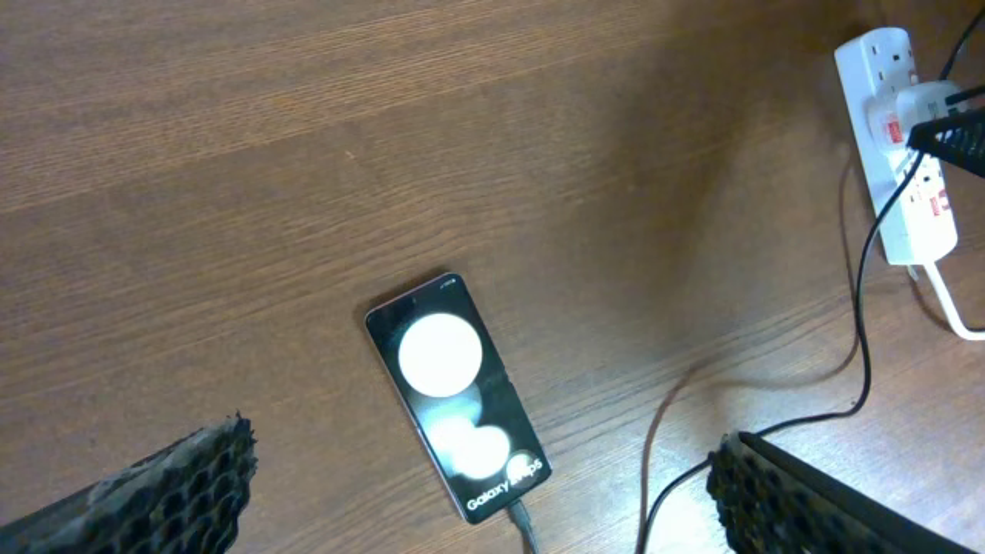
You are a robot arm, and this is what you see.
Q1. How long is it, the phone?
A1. Roughly 0.162 meters

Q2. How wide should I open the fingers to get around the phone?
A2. Roughly 0.070 meters

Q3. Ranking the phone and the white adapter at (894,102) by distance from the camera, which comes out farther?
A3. The white adapter

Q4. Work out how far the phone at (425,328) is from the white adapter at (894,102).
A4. Roughly 0.414 meters

